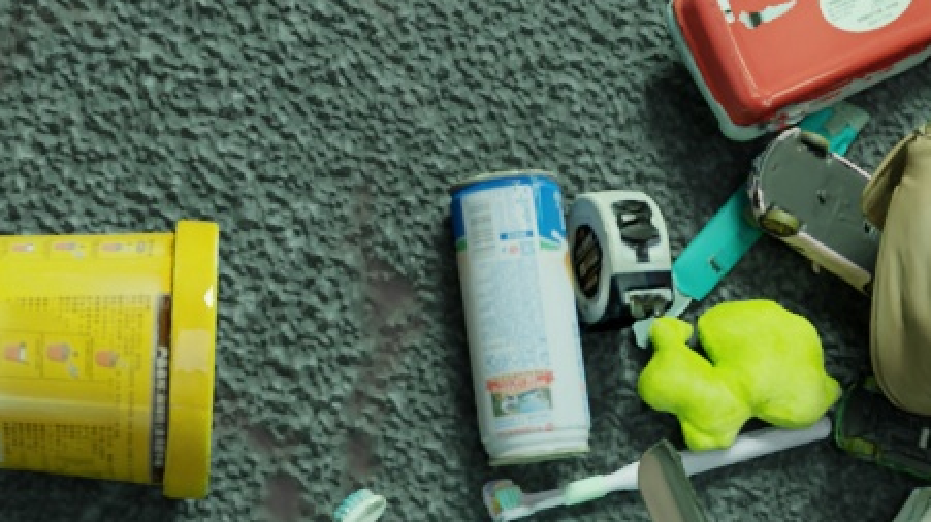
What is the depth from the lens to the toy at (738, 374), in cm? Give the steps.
Edge pixels: (636, 385), (839, 385)
Real span across the line of sight ≈ 10.2 cm
Span in pixels = 839 − 636 = 203 px
Focal length ≈ 1890 px
Distance = focal length × real span ÷ span in pixels = 1890 × 10.2 ÷ 203 = 95.0 cm
